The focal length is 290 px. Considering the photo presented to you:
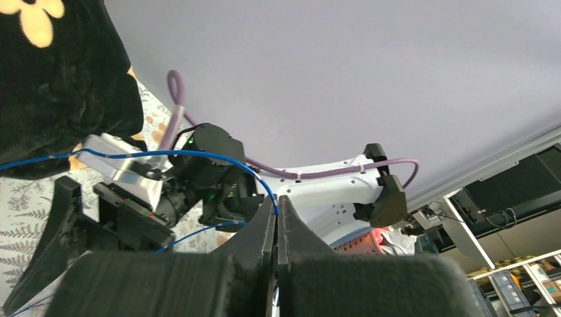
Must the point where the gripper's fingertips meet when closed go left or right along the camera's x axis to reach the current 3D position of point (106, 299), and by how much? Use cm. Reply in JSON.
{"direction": "left", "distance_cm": 1.7}

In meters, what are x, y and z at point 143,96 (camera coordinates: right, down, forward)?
(-0.363, -0.171, 0.744)

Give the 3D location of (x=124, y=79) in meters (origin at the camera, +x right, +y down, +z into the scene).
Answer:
(-0.280, -0.146, 0.502)

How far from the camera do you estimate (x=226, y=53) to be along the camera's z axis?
76.1 centimetres

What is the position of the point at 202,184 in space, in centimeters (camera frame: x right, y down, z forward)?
(-9.0, 2.6, 32.2)

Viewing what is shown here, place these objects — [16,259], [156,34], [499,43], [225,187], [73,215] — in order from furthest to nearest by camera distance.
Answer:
1. [156,34]
2. [499,43]
3. [16,259]
4. [225,187]
5. [73,215]

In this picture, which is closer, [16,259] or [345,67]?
[16,259]

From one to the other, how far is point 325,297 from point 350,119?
79.8 cm

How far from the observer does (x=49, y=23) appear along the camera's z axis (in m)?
0.369

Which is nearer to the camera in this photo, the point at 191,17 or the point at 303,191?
the point at 303,191

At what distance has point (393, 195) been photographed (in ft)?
1.348

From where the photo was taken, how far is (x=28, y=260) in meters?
0.394

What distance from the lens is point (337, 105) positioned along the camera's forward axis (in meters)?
0.783

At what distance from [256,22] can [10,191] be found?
59.8cm

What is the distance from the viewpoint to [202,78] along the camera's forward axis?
0.807 meters

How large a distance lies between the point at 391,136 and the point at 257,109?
1.279ft

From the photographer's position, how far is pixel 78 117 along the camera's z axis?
1.462 ft

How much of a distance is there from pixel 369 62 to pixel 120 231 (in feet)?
2.168

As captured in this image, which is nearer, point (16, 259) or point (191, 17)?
point (16, 259)

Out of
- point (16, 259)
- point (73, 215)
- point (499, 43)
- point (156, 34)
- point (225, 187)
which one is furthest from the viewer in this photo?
point (156, 34)

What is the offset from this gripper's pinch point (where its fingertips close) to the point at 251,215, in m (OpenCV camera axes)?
(-0.039, 0.053, 0.228)

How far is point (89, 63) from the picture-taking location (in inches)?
17.02

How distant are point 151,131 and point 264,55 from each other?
348mm

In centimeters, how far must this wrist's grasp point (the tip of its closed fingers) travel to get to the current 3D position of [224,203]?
23.3

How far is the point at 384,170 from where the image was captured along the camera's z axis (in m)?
0.435

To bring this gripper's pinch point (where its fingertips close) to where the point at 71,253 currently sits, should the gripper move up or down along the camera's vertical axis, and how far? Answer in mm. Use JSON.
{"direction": "down", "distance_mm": 75}

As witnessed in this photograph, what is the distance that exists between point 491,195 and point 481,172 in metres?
0.660
